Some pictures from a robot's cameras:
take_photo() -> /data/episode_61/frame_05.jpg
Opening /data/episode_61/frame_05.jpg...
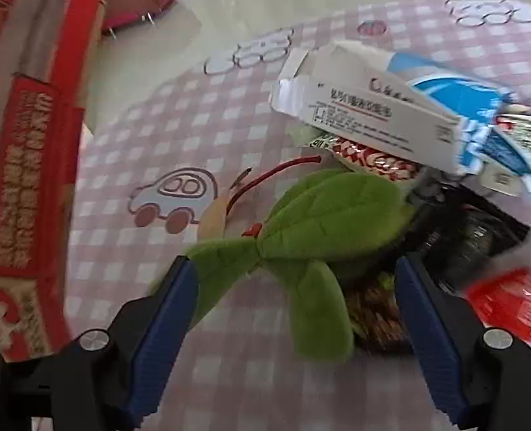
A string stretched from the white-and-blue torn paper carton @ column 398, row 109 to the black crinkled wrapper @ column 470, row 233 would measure 6 centimetres.
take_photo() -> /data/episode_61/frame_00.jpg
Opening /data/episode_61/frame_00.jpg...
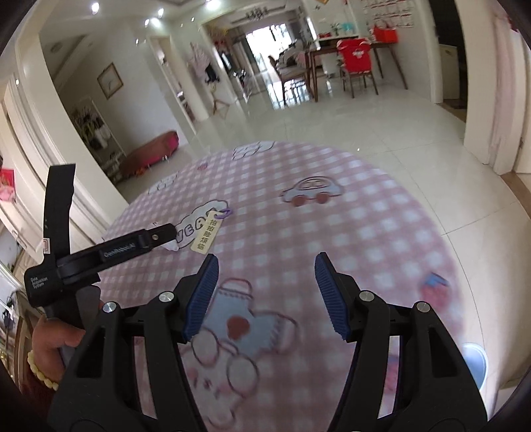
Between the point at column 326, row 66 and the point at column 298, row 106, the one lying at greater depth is the point at column 326, row 66.
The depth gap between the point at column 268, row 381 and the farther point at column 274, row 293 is 5 centimetres.
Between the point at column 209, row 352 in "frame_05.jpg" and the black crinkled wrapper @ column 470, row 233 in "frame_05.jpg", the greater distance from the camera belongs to the point at column 209, row 352 in "frame_05.jpg".
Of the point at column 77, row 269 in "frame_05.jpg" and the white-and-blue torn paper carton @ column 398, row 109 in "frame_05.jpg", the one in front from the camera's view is the white-and-blue torn paper carton @ column 398, row 109 in "frame_05.jpg".
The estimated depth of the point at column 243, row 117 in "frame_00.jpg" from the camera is 286 centimetres.
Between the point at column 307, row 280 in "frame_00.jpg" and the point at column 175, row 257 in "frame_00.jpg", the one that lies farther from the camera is the point at column 175, row 257 in "frame_00.jpg".
